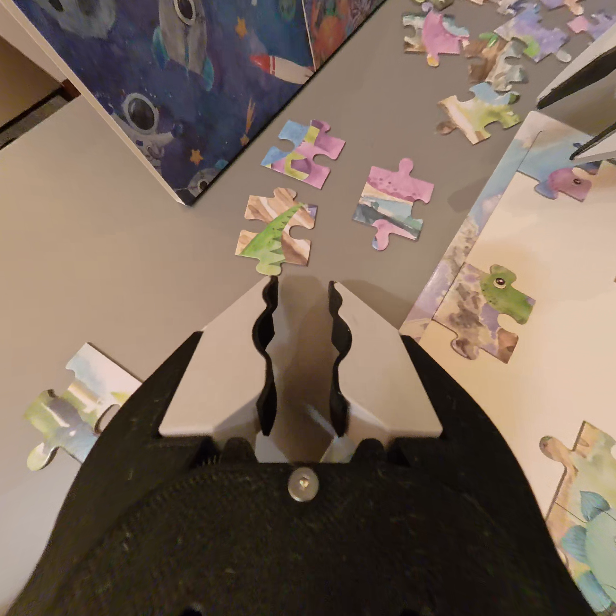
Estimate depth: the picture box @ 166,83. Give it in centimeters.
13.2 cm or so.
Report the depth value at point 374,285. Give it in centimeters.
Close to 16.2 cm.
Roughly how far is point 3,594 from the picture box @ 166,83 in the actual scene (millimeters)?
About 256 mm apart.
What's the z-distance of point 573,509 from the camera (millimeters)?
Roughly 130 mm from the viewpoint.
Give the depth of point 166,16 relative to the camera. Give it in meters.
I'd estimate 0.121 m.
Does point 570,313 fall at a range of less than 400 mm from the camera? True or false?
True
